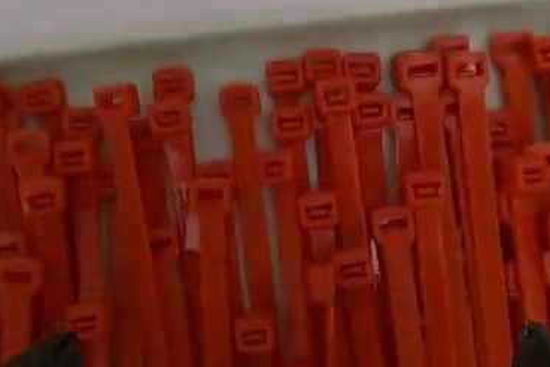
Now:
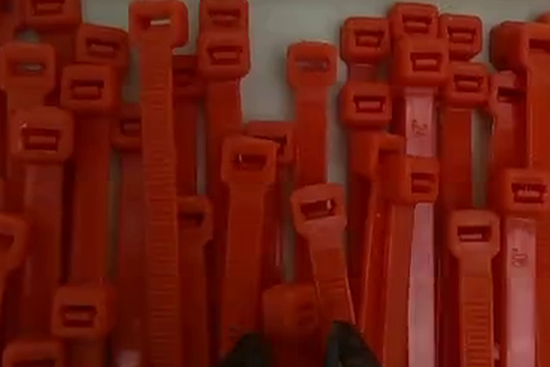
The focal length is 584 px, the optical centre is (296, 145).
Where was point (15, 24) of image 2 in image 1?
[18, 115]
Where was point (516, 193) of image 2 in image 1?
[416, 191]
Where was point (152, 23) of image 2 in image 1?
[113, 101]
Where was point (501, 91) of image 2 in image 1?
[401, 111]
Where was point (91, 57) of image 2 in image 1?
[75, 131]
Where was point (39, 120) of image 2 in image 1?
[37, 187]
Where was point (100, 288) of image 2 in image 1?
[97, 303]
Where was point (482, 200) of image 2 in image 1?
[396, 199]
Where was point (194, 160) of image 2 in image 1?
[159, 199]
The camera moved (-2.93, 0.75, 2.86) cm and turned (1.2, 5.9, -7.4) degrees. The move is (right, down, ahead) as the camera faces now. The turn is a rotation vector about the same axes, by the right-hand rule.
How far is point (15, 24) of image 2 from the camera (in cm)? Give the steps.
Same point in image 1: (18, 115)
Lens distortion: small
Without the rotation = (18, 115) rotated by (-1.2, -5.9, 7.4) degrees = (-53, 84)
Shift in x = -53 − 15 = -68 px
Pixels from centre = -53 − 296 = -349 px
Depth = (focal length × move right − pixels from centre × move ahead) ÷ shift = (584 × (-2.93) − (-349) × 2.86) ÷ (-68) = (-1711.12 − (-998.14)) ÷ (-68) = -712.98 ÷ (-68) = 10.5 cm
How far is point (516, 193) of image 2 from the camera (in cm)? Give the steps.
Same point in image 1: (416, 191)
Lens distortion: small
Without the rotation = (416, 191) rotated by (-1.2, -5.9, 7.4) degrees = (347, 214)
Shift in x = 347 − 516 = -169 px
Pixels from centre = 347 − 296 = 51 px
Depth = (focal length × move right − pixels from centre × move ahead) ÷ shift = (584 × (-2.93) − 51 × 2.86) ÷ (-169) = (-1711.12 − 145.86) ÷ (-169) = -1856.98 ÷ (-169) = 11.0 cm
